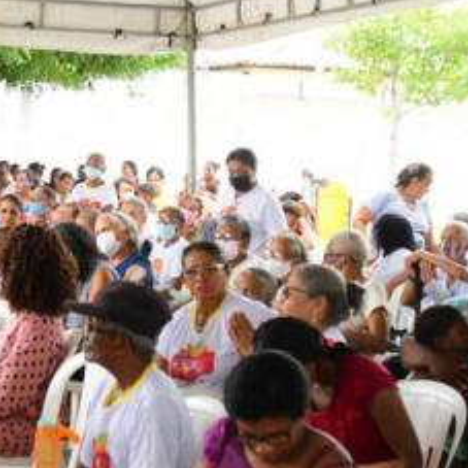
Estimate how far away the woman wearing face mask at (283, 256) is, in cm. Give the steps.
Endpoints: (264, 264), (300, 238)
Physical span ~ 23.3 cm
Span in the image = sqrt((300 - 264)**2 + (264 - 238)**2) = 44 px
Focal length ~ 1260 px
Depth = focal length * physical span / span in the image = 1260 * 23.3 / 44 = 667.2 cm
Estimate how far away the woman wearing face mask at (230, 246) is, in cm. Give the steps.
Endpoints: (223, 215), (243, 262)
Physical span ~ 29.3 cm
Span in the image = sqrt((243 - 223)**2 + (262 - 215)**2) = 51 px
Depth = focal length * physical span / span in the image = 1260 * 29.3 / 51 = 723.9 cm
